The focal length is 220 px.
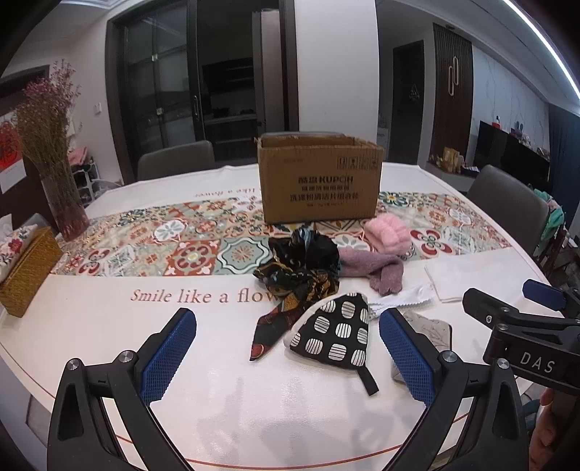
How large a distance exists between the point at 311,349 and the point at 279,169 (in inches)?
11.52

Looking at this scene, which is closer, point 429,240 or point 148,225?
point 429,240

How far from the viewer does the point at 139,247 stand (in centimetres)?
40.4

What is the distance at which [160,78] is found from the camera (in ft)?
3.839

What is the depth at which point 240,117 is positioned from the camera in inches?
118.54

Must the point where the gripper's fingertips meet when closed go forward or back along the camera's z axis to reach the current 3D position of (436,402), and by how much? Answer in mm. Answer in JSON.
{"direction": "back", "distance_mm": 87}

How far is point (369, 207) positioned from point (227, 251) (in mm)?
293

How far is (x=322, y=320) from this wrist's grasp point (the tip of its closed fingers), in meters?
0.107

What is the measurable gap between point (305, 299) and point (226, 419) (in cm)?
16.3

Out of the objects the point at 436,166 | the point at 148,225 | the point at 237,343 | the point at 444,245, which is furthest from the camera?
the point at 436,166

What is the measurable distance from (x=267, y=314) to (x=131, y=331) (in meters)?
0.201

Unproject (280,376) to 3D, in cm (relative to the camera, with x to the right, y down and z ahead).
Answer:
(-0.7, 13.7, 20.6)

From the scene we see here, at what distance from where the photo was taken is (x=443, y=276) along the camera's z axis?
0.983 feet

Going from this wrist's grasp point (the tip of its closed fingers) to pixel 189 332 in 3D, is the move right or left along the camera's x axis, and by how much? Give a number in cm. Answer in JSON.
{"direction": "left", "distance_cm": 4.9}

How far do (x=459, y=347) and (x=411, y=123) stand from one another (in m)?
3.370

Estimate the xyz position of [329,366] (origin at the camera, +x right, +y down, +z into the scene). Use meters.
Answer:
(0.046, 0.130, 0.214)

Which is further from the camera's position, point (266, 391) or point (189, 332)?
point (266, 391)

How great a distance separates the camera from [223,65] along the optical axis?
2.564 metres

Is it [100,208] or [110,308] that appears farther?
[100,208]

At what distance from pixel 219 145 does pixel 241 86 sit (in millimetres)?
1063

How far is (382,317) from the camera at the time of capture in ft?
0.341

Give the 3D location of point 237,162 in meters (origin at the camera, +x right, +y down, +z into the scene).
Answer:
(-0.779, -1.311, 3.261)

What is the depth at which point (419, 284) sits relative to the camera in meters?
0.282

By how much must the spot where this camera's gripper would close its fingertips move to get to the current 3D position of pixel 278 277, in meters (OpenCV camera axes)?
(-0.010, 0.002, 0.133)

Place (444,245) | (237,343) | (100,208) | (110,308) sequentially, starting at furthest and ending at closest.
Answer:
1. (100,208)
2. (444,245)
3. (110,308)
4. (237,343)

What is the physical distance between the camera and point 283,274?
26.6 cm

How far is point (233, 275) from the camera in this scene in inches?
13.16
